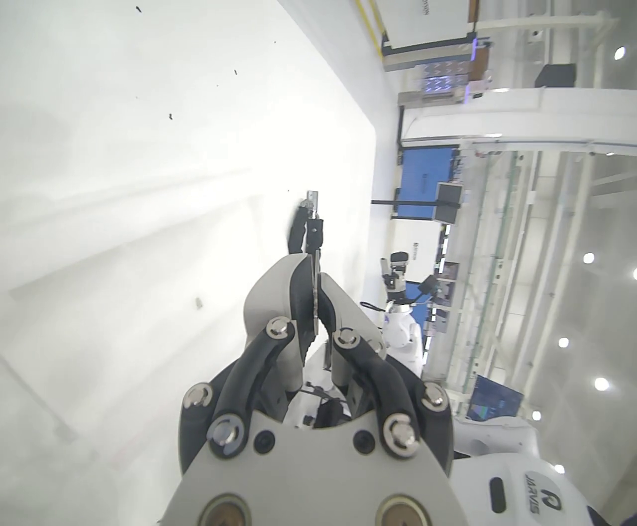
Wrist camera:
i need the depth for the lock seen at (315, 234)
[A] 88.4cm [B] 43.5cm
B
How much farther away does point (435, 88) sit than point (153, 504)?
[A] 200.3cm [B] 318.0cm
B
Give me the range from the camera to point (190, 292).
[A] 11.3cm [B] 23.4cm
B
Is point (517, 217) at less than 700cm from the camera?
[A] No [B] Yes
B
Along the optical axis, what's the offset from point (352, 100) to point (548, 163)?
[A] 334.2cm [B] 504.0cm
A
what is distance of point (426, 429) to the camera
[A] 1.7cm [B] 0.9cm [C] 6.5cm [D] 3.4cm
C
